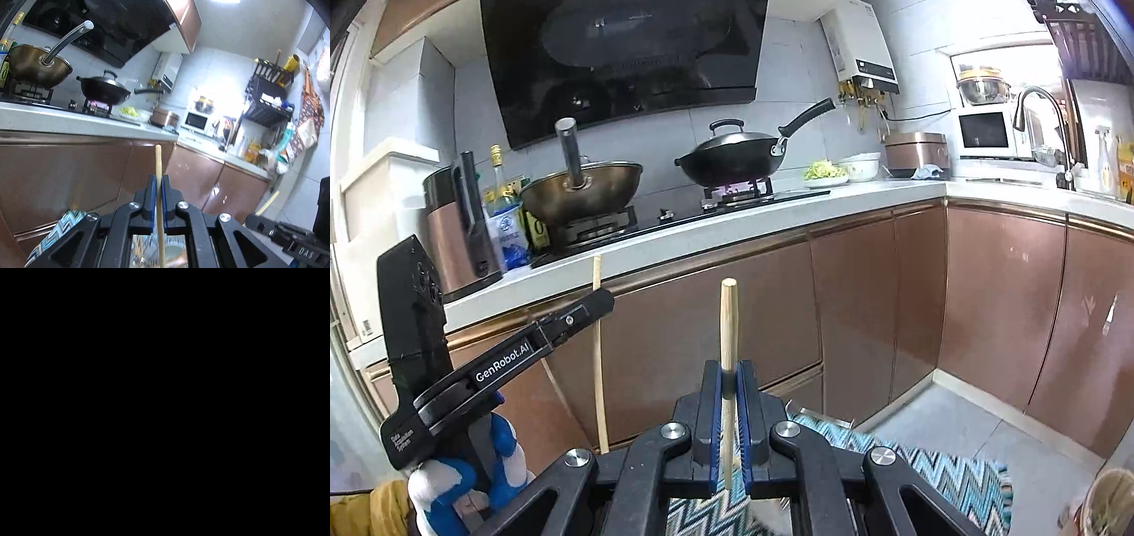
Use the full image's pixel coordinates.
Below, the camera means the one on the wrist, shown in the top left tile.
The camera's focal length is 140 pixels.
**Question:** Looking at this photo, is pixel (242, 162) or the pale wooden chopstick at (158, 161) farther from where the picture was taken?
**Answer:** Pixel (242, 162), I'd say.

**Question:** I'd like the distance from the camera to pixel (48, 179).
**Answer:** Estimated at 26 centimetres.

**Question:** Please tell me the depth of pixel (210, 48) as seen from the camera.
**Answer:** 163 centimetres.

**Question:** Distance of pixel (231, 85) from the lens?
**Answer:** Approximately 152 centimetres.

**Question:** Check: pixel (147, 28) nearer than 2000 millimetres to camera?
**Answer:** yes

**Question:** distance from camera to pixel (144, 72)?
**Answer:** It's roughly 135 centimetres from the lens.

